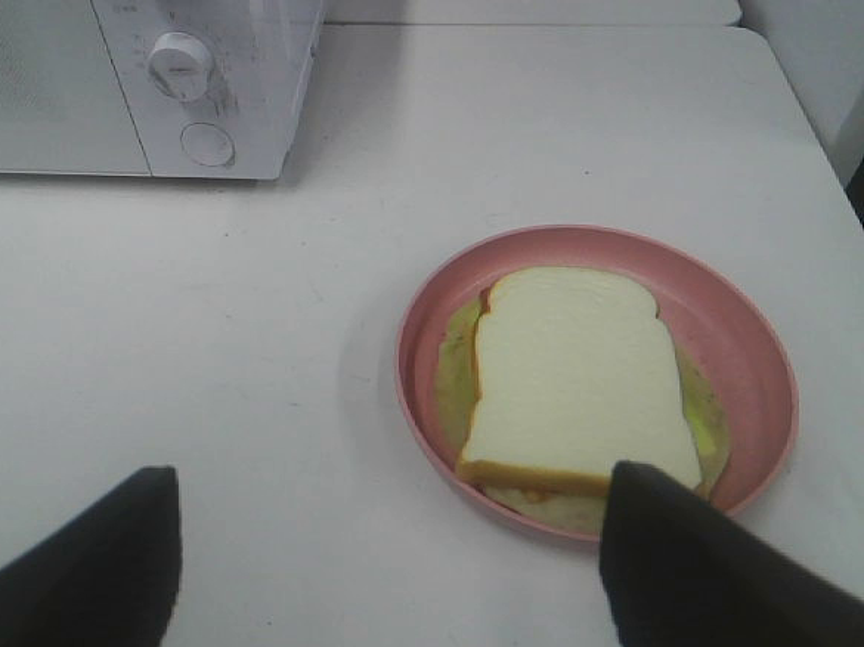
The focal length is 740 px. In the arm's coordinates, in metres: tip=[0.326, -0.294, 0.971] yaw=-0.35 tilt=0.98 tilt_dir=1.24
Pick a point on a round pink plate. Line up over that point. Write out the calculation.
Round pink plate: pixel (762, 347)
Spot straight below the gripper: below the image
Error right in the image ≈ 0.202 m
Error up in the image ≈ 0.177 m
Image right, in the arm's axes = (cos(yaw), sin(yaw)) = (cos(-0.35), sin(-0.35)) = (0.939, -0.343)
Image up, in the arm's axes = (-sin(yaw), cos(yaw)) = (0.343, 0.939)
Move = error right × image right + error up × image up = 0.202 × (0.939, -0.343) + 0.177 × (0.343, 0.939) = (0.250, 0.097) m
New position = tip + move = (0.326, -0.294) + (0.250, 0.097) = (0.576, -0.197) m
Distance to move = √(0.250² + 0.097²) = 0.268 m
Lined up before moving (within 0.02 m)? 0.268 ≥ 0.02, so no
